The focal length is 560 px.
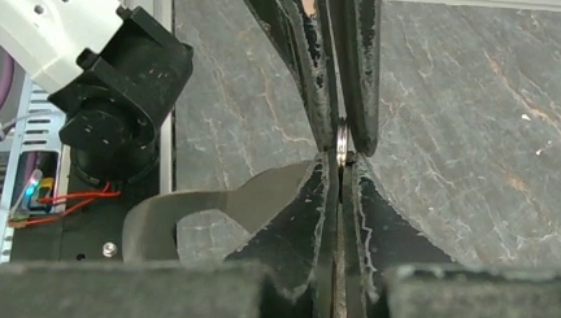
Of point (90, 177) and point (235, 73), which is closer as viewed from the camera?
point (90, 177)

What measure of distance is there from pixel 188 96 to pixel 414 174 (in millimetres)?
231

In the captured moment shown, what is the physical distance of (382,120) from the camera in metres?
0.571

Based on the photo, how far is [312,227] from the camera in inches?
3.75

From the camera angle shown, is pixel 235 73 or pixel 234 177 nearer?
pixel 234 177

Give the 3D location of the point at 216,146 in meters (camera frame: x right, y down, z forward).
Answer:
(-0.057, -0.013, 0.525)

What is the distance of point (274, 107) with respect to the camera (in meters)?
0.558

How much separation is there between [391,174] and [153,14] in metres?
0.299

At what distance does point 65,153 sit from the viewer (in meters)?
0.493

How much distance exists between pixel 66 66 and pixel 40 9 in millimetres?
38

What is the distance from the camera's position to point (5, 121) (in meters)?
0.505

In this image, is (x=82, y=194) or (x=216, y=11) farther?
(x=216, y=11)

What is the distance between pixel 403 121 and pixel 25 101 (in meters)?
0.354

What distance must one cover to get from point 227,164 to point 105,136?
14.1 centimetres

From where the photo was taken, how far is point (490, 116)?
59.8 centimetres

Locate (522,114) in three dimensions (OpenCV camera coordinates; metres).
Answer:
(0.273, -0.049, 0.605)

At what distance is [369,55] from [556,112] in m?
0.565

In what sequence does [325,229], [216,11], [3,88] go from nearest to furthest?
[325,229] → [3,88] → [216,11]

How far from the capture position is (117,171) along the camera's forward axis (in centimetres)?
45.9

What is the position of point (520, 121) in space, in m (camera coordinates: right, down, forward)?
(0.267, -0.041, 0.600)

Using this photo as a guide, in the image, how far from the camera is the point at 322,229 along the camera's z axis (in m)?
0.094

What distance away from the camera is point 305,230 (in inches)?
3.68

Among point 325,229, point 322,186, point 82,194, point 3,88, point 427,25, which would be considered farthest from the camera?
point 427,25
